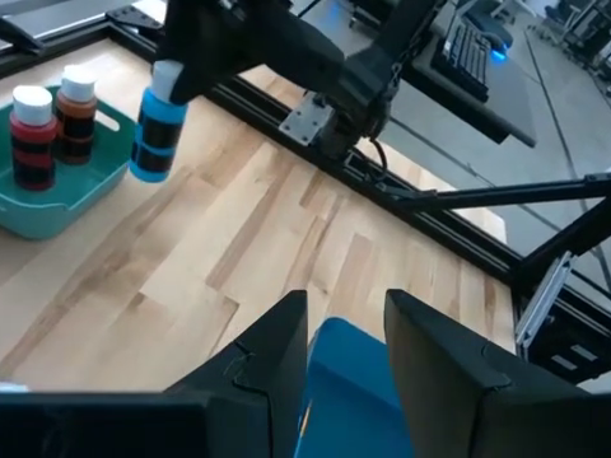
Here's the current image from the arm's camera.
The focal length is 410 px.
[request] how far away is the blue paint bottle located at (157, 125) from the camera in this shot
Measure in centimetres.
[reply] Close to 31.4cm.
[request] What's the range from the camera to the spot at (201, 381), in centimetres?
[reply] I'd say 6.0cm.
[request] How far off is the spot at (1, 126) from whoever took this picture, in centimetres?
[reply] Around 37.6cm.
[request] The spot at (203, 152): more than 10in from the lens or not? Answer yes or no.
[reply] Yes.
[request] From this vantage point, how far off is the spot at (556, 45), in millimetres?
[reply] Roughly 4944mm.
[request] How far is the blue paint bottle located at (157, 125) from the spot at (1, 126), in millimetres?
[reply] Around 175mm, point to point.
